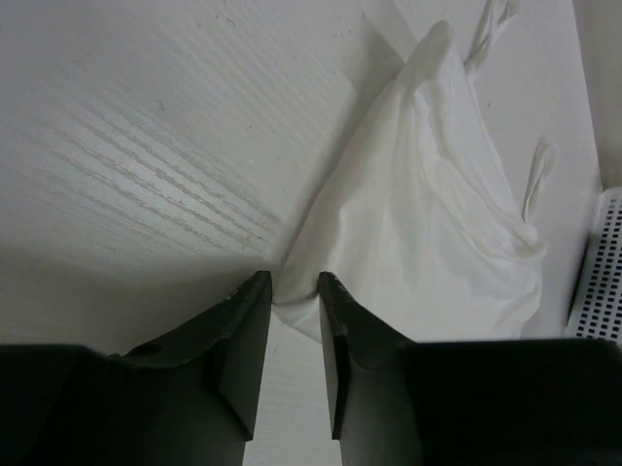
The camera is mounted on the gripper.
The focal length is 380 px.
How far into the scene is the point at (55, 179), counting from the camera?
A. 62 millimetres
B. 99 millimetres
B
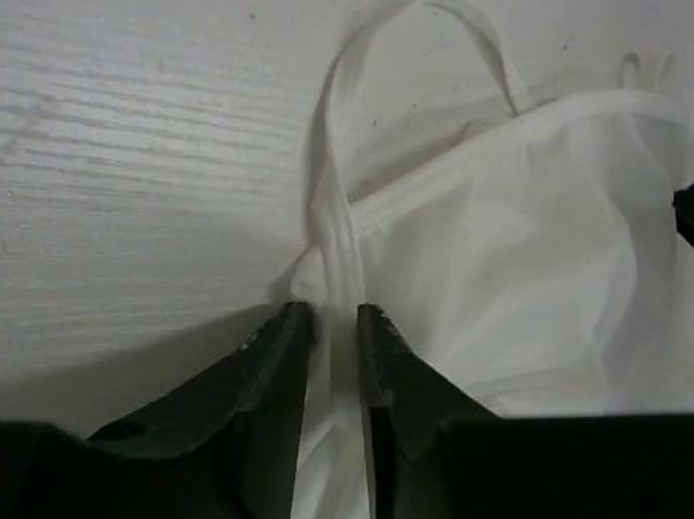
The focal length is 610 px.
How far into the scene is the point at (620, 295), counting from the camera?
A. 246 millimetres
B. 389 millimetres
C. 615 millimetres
A
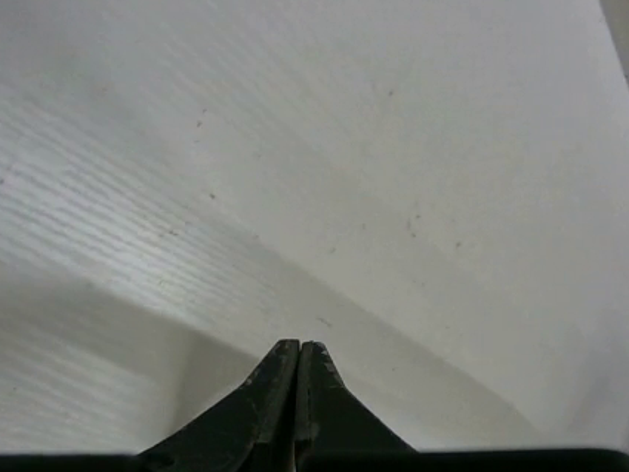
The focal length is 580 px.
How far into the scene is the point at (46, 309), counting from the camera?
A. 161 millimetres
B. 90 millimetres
A
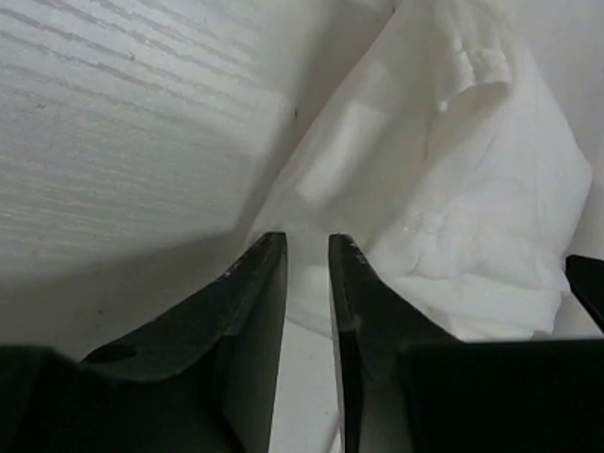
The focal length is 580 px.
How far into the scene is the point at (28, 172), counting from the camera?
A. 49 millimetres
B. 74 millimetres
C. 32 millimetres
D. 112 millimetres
D
